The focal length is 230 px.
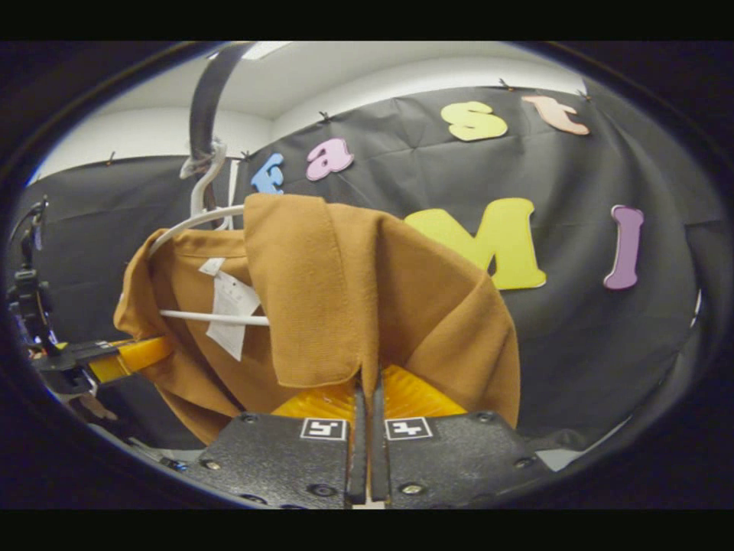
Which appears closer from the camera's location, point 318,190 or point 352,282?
point 352,282

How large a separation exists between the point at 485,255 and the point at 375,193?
36.8 centimetres

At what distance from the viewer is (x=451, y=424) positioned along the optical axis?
0.199ft

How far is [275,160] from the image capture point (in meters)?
0.83

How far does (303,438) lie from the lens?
55 mm

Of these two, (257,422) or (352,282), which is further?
(352,282)

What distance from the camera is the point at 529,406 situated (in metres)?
0.48

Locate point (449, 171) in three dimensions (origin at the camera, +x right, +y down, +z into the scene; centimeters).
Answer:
(21.7, -31.6, 52.1)

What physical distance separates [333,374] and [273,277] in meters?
0.06

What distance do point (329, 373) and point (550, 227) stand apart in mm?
591

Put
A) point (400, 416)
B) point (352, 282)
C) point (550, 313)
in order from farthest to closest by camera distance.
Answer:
point (550, 313) > point (352, 282) > point (400, 416)

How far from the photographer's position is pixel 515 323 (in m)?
0.50

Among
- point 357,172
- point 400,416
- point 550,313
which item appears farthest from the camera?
point 357,172

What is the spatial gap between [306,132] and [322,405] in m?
1.01

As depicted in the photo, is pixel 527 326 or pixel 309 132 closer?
pixel 527 326

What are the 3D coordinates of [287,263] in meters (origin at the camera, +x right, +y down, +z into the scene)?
(-0.039, -0.007, 0.108)

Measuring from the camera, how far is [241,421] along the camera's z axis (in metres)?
0.06

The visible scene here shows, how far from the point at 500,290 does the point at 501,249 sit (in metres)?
0.12

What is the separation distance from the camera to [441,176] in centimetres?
53.7

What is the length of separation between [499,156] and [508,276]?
364 millimetres

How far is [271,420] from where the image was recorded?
0.06 metres

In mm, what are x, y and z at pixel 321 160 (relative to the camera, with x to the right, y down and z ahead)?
(-161, -476, 721)

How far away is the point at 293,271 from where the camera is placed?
0.11 m
